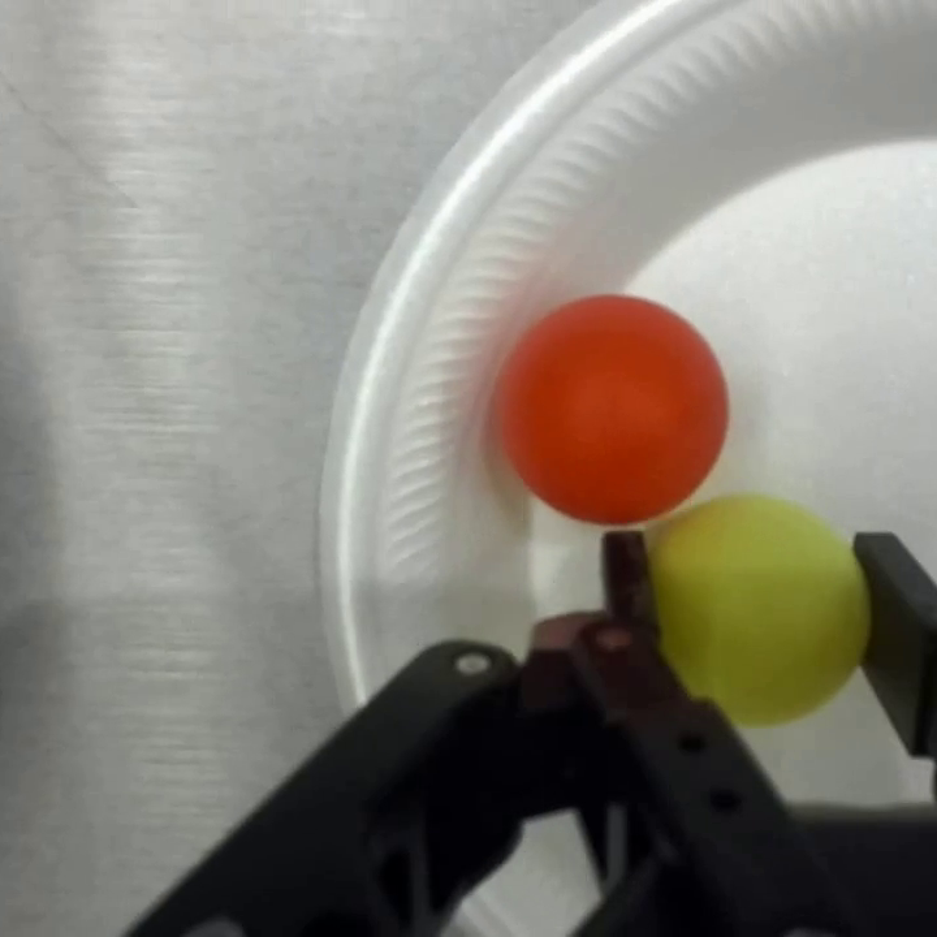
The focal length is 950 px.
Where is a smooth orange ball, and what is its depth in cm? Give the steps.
Location: (616, 410)
Opposite edges: (512, 347), (710, 471)
Span in pixels = sqrt((710 - 512)^2 + (471 - 347)^2) = 234 px
Real span ≈ 3.9 cm
Distance = focal length * real span / span in pixels = 950 * 3.9 / 234 = 15.8 cm
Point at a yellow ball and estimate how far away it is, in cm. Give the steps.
Location: (761, 626)
Opposite edges: (746, 494), (780, 724)
Span in pixels = sqrt((780 - 746)^2 + (724 - 494)^2) = 232 px
Real span ≈ 4.0 cm
Distance = focal length * real span / span in pixels = 950 * 4.0 / 232 = 16.4 cm
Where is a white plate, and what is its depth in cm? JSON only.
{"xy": [394, 428], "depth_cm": 16.3}
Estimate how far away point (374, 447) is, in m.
0.162
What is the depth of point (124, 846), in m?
0.206
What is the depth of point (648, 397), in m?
0.154
